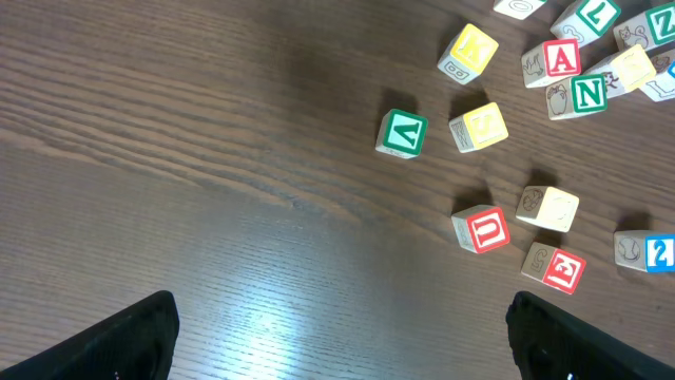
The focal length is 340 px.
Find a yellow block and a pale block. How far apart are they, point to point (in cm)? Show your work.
Yellow block: pixel (475, 48), depth ≈ 26.4 cm
Pale block: pixel (546, 206), depth ≈ 27.1 cm
Gap in the image plane ≈ 13.7 cm
Depth gap = 27.1 - 26.4 = 0.7 cm
Distance = sqrt(gap in the image plane^2 + depth gap^2) = sqrt(13.7^2 + 0.7^2) = 13.7 cm
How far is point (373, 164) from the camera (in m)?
0.290
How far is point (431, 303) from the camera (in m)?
0.296
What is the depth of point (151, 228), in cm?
27.7
